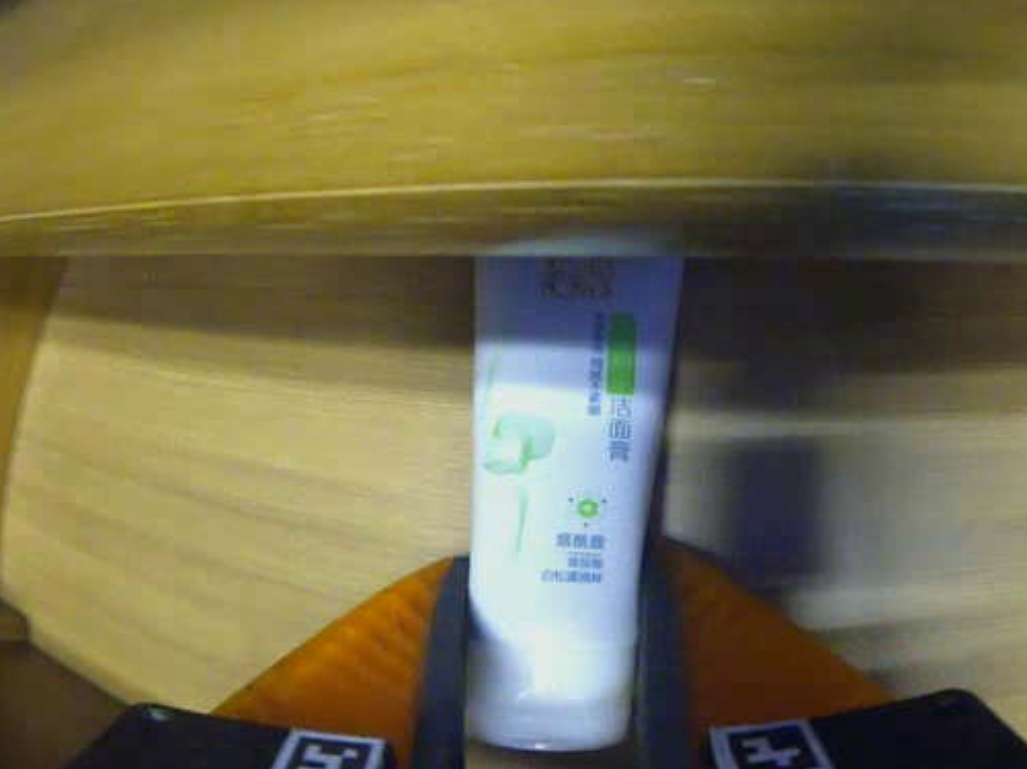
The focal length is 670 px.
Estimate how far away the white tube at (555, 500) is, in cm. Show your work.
Actual size ≈ 3.6 cm
Opposite edges: (473, 498), (657, 504)
Apparent size = √((657 − 473)² + (504 − 498)²) = 184 px
Depth = focal length × actual size / apparent size = 670 × 3.6 / 184 = 13.1 cm
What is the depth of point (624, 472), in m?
0.125
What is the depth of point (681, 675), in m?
0.088
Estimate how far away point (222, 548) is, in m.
0.190
